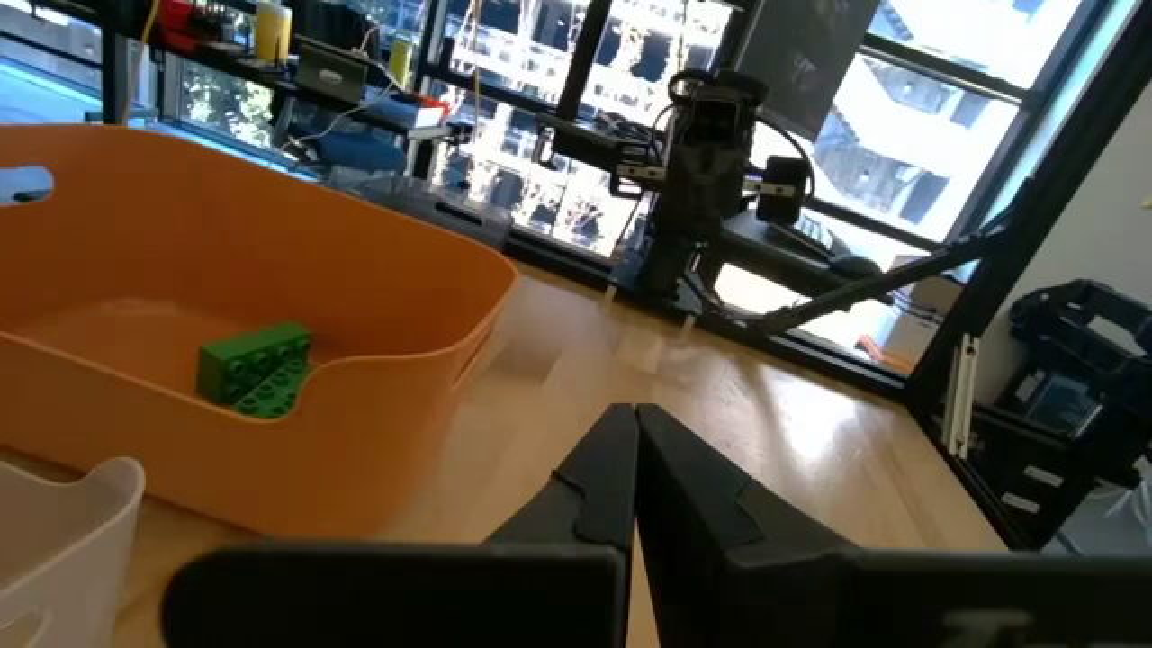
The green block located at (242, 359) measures 3.0 cm across.
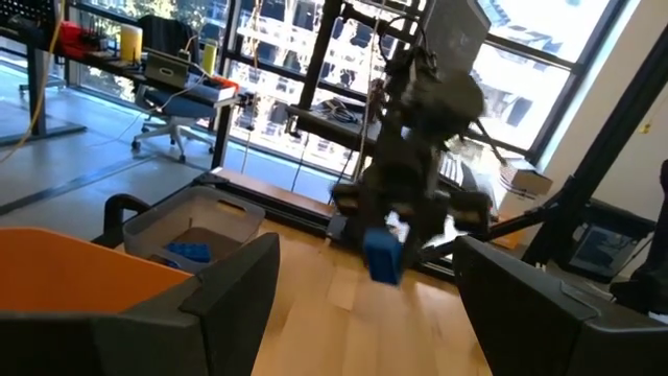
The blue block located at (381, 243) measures 3.7 cm across.
